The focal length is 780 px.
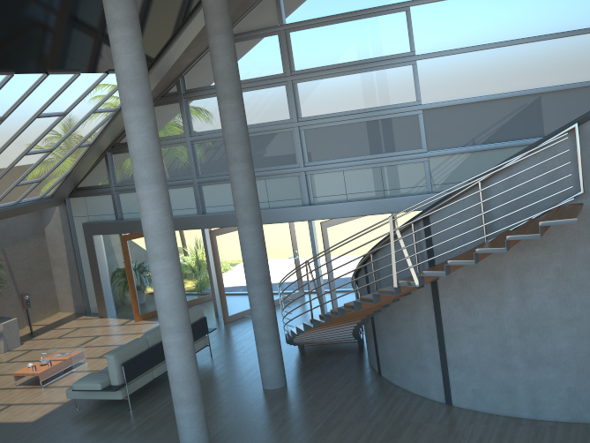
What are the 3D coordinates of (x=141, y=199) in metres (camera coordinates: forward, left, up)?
(9.41, 1.83, 0.26)

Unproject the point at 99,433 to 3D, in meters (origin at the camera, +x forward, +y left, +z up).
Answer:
(11.16, 2.77, -3.01)

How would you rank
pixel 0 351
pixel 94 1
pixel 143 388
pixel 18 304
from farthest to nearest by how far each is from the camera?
pixel 18 304 → pixel 0 351 → pixel 143 388 → pixel 94 1

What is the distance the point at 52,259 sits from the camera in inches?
775

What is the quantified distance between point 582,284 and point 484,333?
4.53 ft

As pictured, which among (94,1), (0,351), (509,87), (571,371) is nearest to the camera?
(571,371)

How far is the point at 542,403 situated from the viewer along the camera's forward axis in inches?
366

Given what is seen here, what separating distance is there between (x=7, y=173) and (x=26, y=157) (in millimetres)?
531

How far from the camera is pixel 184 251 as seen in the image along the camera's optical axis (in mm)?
18293

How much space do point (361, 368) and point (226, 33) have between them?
5466mm

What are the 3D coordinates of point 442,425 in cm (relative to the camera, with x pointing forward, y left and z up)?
(964, -183, -253)

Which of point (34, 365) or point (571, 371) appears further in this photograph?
point (34, 365)

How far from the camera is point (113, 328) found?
1733 cm

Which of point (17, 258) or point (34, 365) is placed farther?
point (17, 258)

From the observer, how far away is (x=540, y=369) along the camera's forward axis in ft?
30.3

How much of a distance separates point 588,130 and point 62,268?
14420 mm

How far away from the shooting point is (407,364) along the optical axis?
35.5 ft

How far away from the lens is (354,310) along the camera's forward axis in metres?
9.37

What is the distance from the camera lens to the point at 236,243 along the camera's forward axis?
16.4 m

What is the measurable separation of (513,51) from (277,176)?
5098 millimetres

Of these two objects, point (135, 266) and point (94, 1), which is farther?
point (135, 266)

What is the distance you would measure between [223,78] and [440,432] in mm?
5696

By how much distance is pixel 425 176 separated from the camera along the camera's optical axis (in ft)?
47.7
